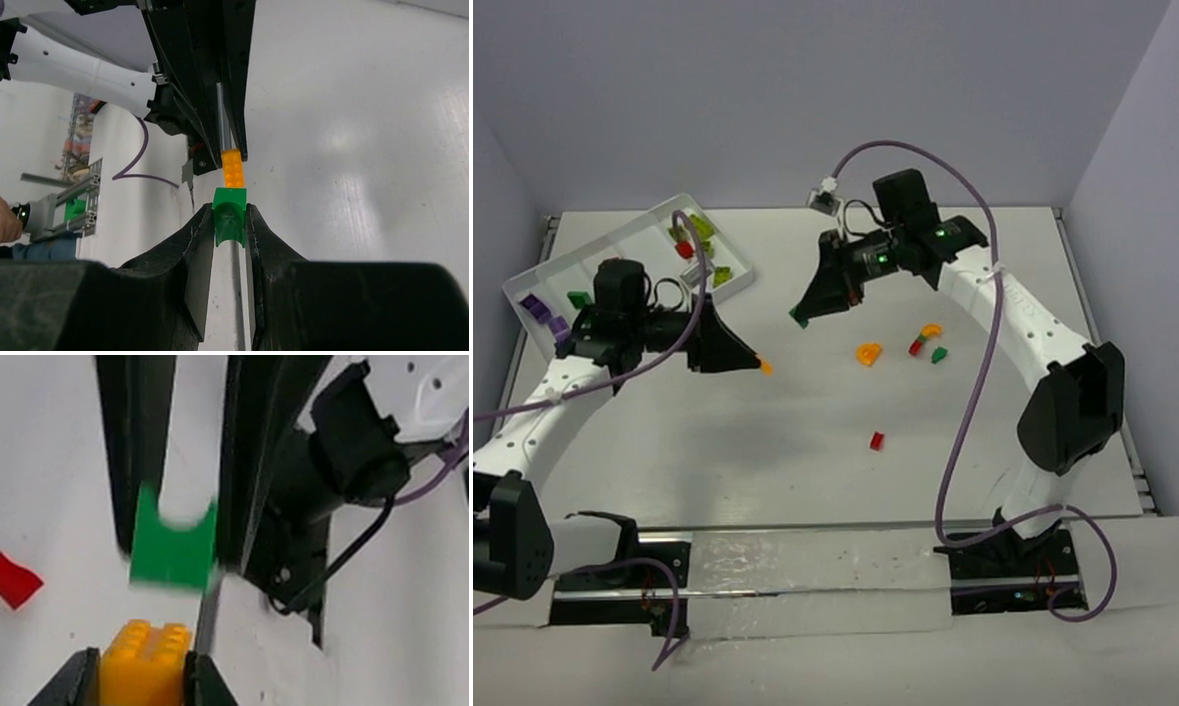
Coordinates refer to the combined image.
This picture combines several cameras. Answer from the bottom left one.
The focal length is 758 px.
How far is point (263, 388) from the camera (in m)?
0.134
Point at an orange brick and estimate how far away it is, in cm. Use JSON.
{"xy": [146, 666], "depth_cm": 13.3}
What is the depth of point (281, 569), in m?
0.585
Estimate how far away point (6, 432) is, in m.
0.485
